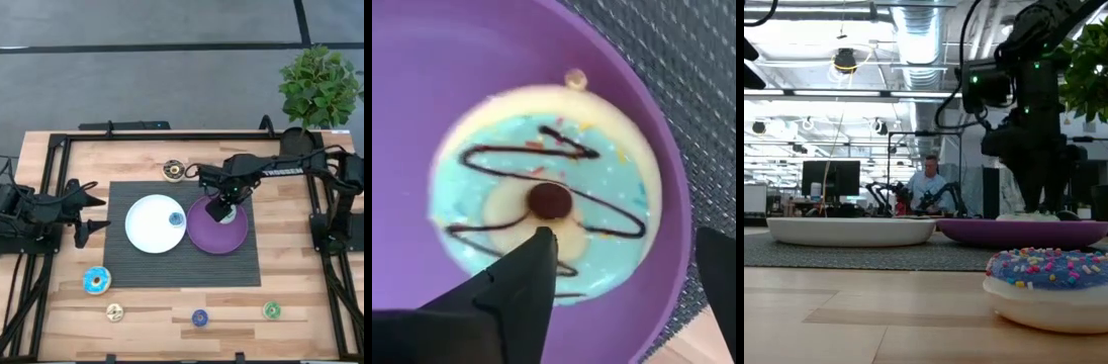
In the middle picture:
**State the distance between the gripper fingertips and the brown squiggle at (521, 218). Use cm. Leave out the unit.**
3.9

